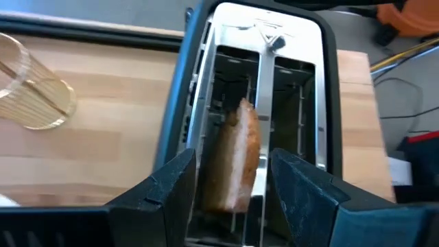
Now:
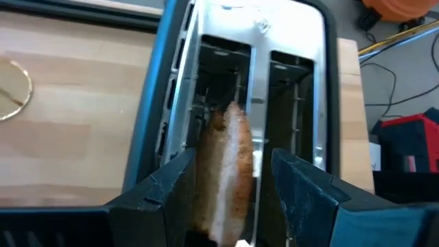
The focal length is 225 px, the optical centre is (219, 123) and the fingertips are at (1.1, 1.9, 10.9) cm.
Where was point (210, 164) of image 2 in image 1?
[224, 153]
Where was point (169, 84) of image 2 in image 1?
[191, 87]
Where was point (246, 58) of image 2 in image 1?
[255, 64]
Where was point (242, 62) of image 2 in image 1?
[252, 68]
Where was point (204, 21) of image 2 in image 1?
[219, 35]
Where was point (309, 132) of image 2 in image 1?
[312, 137]
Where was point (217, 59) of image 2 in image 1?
[231, 66]
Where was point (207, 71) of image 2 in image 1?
[223, 79]
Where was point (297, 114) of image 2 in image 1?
[302, 113]
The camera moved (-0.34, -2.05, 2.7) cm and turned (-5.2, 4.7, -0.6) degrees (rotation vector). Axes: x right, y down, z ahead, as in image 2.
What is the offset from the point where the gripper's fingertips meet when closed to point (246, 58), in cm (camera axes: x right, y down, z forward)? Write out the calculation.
Same point in image 1: (255, 64)
Lens distortion: small
With the camera's turn undone = (255, 64) rotated by (5.2, -4.7, 0.6) degrees = (238, 43)
Shift in y = 43 - 58 = -15 px
Pixels from centre = 43 - 123 = -80 px
Depth = (focal length * move down - pixels from centre * move ahead) / shift = (225 * (-2.05) - (-80) * 2.7) / (-15) = (-461.25 - (-216)) / (-15) = -245.25 / (-15) = 16.4 cm
Right of the camera = (x - centre x) * depth / focal length = (246 - 219) * 16.4 / 225 = 2.0 cm
Down from the camera = (y - centre y) * depth / focal length = (58 - 123) * 16.4 / 225 = -4.7 cm
Offset = (right, down, depth) - fingertips = (2.0, -4.7, 16.4) - (1.1, 1.9, 10.9) = (0.9, -6.6, 5.5) cm
Is that point where the fingertips would close? no
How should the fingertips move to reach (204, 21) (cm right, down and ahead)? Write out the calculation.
Same point in image 1: (219, 35)
Lens distortion: small
With the camera's turn undone = (219, 35) rotated by (5.2, -4.7, 0.6) degrees = (201, 10)
Shift in y = 10 - 21 = -11 px
Pixels from centre = 10 - 123 = -113 px
Depth = (focal length * move down - pixels from centre * move ahead) / shift = (225 * (-2.05) - (-113) * 2.7) / (-11) = (-461.25 - (-305.1)) / (-11) = -156.15 / (-11) = 14.2 cm
Right of the camera = (x - centre x) * depth / focal length = (204 - 219) * 14.2 / 225 = -0.9 cm
Down from the camera = (y - centre y) * depth / focal length = (21 - 123) * 14.2 / 225 = -6.4 cm
Offset = (right, down, depth) - fingertips = (-0.9, -6.4, 14.2) - (1.1, 1.9, 10.9) = (-2.0, -8.3, 3.3) cm
Is that point where the fingertips would close? no
